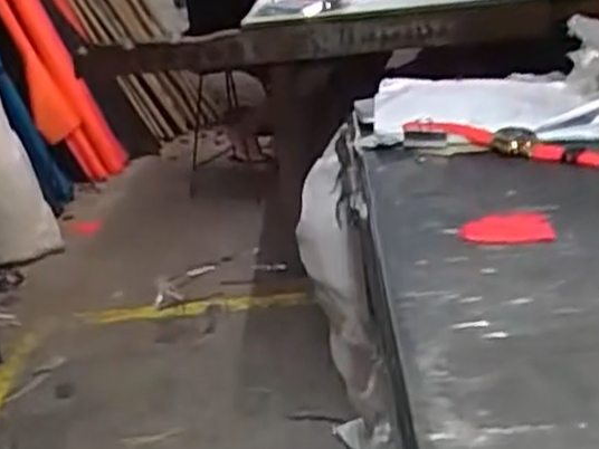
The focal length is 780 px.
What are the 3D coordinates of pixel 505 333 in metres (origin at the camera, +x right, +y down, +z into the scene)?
(0.144, 0.076, 0.548)

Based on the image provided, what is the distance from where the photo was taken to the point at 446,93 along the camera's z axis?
1092 mm

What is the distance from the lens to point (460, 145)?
2.993 feet

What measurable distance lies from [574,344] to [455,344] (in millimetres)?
79

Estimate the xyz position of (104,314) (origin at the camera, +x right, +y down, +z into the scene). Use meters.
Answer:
(-0.668, 0.308, 2.668)

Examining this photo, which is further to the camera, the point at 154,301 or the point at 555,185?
the point at 154,301

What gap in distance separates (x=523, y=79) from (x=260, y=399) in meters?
1.138

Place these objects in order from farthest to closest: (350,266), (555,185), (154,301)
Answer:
(154,301) → (350,266) → (555,185)

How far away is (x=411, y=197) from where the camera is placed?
0.787 meters

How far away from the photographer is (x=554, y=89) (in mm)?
1055

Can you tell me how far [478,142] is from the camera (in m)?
0.901

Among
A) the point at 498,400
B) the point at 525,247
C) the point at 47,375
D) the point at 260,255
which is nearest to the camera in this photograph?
the point at 498,400

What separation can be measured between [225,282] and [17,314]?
0.758 m

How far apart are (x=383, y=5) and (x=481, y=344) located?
2.199 metres

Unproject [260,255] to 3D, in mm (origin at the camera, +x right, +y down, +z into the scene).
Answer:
(-141, 113, 2861)

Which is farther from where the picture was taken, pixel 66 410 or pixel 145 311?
pixel 145 311

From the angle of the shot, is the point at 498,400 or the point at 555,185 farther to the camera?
the point at 555,185

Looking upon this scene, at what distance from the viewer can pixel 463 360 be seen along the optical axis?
519 mm

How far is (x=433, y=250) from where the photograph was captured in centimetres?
67.2

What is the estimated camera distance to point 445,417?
46.8 centimetres

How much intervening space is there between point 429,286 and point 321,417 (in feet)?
4.362

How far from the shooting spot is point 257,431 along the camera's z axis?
1.870 m

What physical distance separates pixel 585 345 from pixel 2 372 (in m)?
2.154
